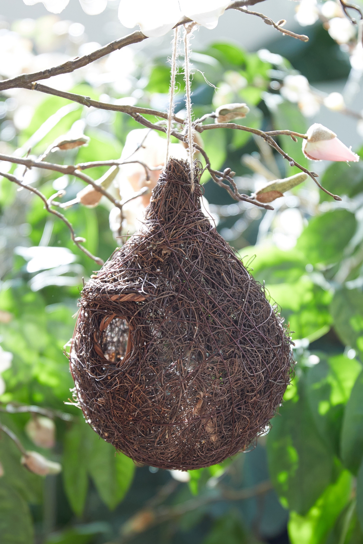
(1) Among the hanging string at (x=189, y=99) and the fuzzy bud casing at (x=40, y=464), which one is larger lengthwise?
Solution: the hanging string
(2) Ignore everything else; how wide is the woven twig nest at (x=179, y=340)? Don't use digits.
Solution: six inches
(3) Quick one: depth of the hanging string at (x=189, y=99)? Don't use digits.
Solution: eighteen inches
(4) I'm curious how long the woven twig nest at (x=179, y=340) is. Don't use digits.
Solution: eight inches
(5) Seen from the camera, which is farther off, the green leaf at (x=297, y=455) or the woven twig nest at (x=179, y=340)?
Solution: the green leaf
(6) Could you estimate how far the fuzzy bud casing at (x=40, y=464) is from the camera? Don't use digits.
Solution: twenty-five inches
